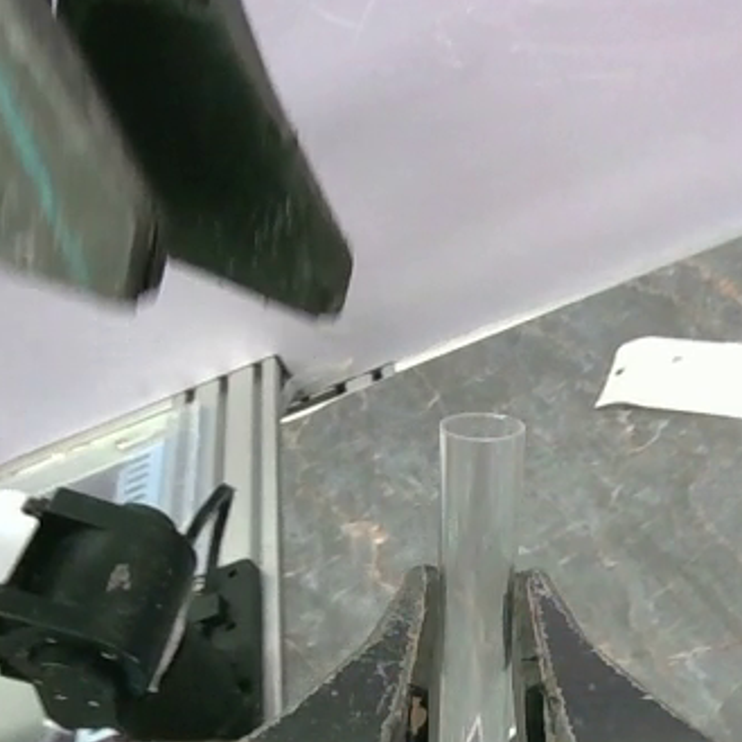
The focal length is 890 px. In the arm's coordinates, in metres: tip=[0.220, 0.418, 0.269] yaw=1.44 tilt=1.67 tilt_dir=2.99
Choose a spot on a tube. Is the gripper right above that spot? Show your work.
Tube: pixel (481, 447)
Going straight down, the gripper lands at: (477, 590)
Gap right in the picture: about 0.009 m
Gap up in the picture: about 0.002 m
Picture right, in the arm's axes = (cos(yaw), sin(yaw)) = (cos(1.44), sin(1.44)) = (0.130, 0.991)
Picture up, in the arm's axes = (-sin(yaw), cos(yaw)) = (-0.991, 0.130)
Move = gap right * picture right + gap up * picture up = 0.009 * (0.130, 0.991) + 0.002 * (-0.991, 0.130) = (-0.001, 0.009) m
New position = tip + move = (0.220, 0.418) + (-0.001, 0.009) = (0.219, 0.427) m
Distance to move = sqrt((-0.001)^2 + 0.009^2) = 0.009 m
Lined up (within 0.02 m)? 0.009 < 0.02, so yes
